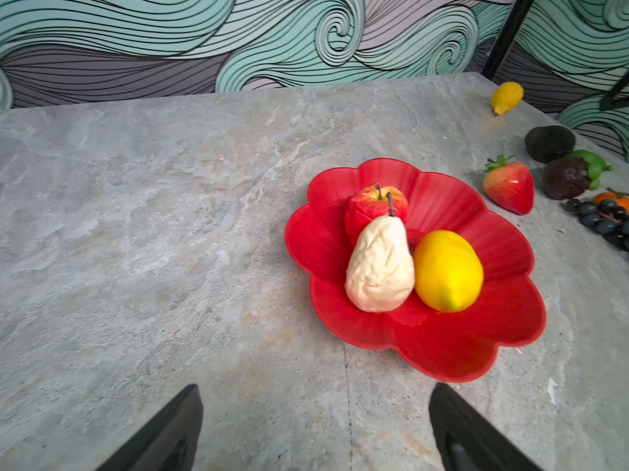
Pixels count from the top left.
- Measured directly from the gripper's fingertips, is the red apple more than 10 centimeters away? (yes/no)
- yes
- To bring the red apple over to the bowl at (451, 344), does the robot need to move it down or up in the image?
- down
- Is moving left what the bowl at (451, 344) must do to come in line with the stationary gripper? (yes/no)
- yes
- Is the yellow fruit at (445, 259) down or up from the bowl at (451, 344), going by the image?
- up
- To line the gripper up with the yellow fruit at (445, 259) along the image's horizontal axis, should it move left or right?
- right
